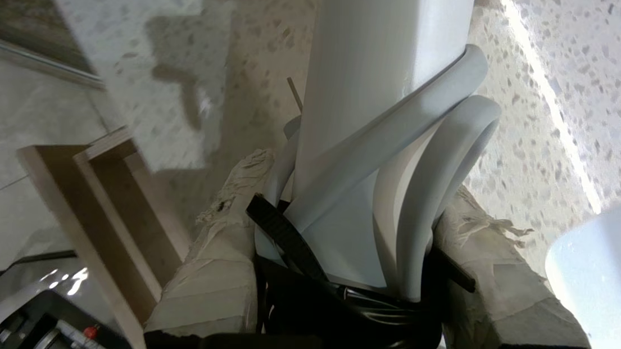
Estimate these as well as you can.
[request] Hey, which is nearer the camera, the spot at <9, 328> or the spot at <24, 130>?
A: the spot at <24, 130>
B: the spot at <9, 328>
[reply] B
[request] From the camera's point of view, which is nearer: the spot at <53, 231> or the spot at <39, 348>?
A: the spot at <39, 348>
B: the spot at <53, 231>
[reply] A
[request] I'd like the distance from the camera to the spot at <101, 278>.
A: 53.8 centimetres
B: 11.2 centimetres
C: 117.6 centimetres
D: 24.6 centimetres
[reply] A
